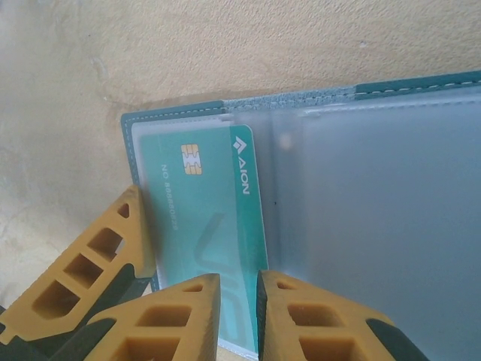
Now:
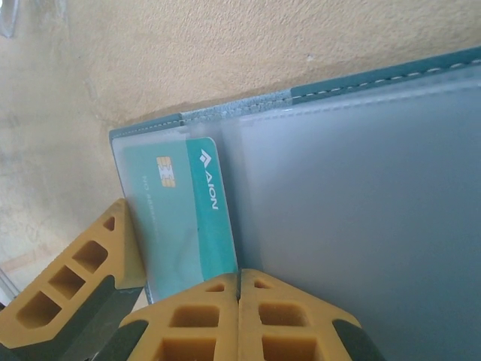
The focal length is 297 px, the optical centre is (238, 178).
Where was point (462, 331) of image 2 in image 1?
out of view
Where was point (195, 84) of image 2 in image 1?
[233, 66]
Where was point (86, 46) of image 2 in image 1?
[100, 24]
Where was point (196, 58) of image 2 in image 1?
[237, 40]
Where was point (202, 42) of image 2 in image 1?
[246, 25]
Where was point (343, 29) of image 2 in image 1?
[400, 19]
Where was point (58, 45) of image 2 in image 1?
[62, 22]
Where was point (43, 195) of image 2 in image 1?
[19, 185]
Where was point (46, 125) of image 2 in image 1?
[35, 107]
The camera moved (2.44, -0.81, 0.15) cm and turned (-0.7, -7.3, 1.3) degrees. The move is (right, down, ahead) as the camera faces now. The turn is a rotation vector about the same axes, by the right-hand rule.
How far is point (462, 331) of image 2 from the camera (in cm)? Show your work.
In image 1: out of view, so can't triangulate
Depth ≈ 6.5 cm
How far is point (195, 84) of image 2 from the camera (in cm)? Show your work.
In image 1: (233, 66)
Lens distortion: small
Without the rotation = (233, 66) rotated by (0.7, 7.3, -1.3) degrees = (268, 61)
Parallax in x = 268 − 195 = 73 px
Pixels from centre = 268 − 238 = 30 px
Depth = (focal length × move right − pixels from centre × move ahead) ÷ parallax = (297 × 2.44 − 30 × 0.15) ÷ 73 = (724.68 − 4.5) ÷ 73 = 720.18 ÷ 73 = 9.9 cm
